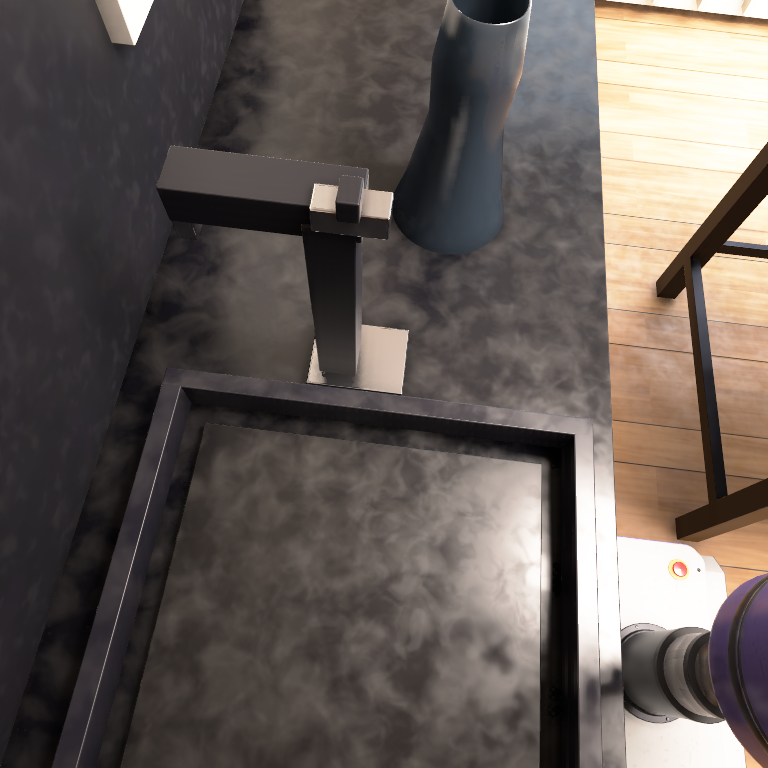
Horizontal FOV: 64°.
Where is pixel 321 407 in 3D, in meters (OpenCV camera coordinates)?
(-0.078, 0.030, 0.771)

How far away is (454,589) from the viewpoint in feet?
2.38

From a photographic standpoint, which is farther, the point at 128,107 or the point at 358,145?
the point at 358,145

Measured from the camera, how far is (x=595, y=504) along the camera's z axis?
0.79 meters

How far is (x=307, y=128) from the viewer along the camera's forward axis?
1.03 meters

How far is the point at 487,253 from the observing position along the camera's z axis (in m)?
0.94

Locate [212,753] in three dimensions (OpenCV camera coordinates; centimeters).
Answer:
(-18.1, 38.9, 64.7)

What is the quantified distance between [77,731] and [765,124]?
2831mm

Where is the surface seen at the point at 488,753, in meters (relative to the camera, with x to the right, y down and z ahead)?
(0.112, 0.396, 0.658)

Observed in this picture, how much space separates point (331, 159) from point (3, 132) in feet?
1.83

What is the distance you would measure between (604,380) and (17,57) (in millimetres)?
763

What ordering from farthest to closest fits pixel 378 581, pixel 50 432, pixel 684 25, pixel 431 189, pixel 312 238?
pixel 684 25
pixel 431 189
pixel 378 581
pixel 50 432
pixel 312 238

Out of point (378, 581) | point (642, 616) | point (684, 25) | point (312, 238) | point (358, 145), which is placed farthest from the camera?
point (684, 25)

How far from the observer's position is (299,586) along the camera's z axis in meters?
0.72

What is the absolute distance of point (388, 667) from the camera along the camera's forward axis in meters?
0.69

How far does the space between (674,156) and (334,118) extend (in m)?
1.74

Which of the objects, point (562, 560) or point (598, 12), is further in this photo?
point (598, 12)

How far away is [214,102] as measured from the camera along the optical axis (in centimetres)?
104.8

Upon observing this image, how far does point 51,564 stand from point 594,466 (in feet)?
2.21

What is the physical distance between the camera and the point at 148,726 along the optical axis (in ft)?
2.15

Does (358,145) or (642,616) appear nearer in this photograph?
(358,145)

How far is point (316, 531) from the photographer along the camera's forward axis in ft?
2.44

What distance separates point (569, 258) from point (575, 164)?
19.3 cm
